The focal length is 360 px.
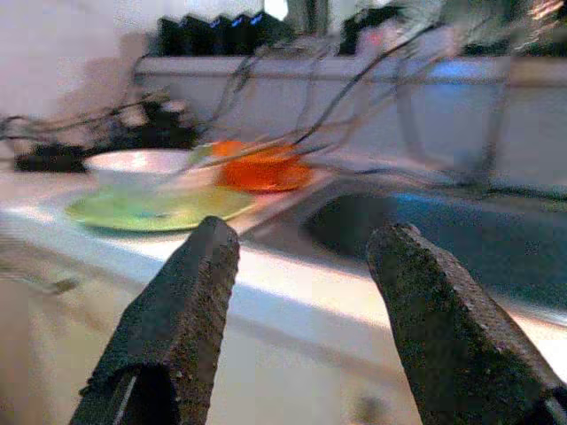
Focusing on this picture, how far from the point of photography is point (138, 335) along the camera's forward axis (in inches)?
2.37

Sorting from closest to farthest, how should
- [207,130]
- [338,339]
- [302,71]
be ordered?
[338,339], [302,71], [207,130]

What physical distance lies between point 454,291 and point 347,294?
22.7 centimetres

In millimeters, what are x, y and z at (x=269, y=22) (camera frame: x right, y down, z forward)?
(-31, -423, 802)

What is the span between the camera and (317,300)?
0.908ft

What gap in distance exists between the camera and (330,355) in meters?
0.263

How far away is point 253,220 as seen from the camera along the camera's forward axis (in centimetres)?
45.1

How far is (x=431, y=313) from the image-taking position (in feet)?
0.239

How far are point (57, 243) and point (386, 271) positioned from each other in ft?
1.353

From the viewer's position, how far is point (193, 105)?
0.897m

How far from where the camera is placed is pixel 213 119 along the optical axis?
875 mm

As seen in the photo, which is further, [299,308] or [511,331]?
[299,308]

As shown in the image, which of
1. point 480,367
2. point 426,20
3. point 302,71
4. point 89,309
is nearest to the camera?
point 480,367

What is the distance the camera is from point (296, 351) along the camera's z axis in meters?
0.279

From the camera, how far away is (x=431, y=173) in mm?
666

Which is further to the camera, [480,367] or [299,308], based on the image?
[299,308]

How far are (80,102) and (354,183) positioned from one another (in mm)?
668

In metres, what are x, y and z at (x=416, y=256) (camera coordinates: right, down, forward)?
(0.030, 0.011, 0.080)

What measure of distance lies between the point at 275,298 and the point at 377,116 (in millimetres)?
515

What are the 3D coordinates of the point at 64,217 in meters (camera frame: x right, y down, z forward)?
(-0.274, 0.011, 0.441)

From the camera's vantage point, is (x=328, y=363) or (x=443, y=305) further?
(x=328, y=363)

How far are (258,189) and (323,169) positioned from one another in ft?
0.760

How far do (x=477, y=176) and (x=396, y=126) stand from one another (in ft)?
0.568
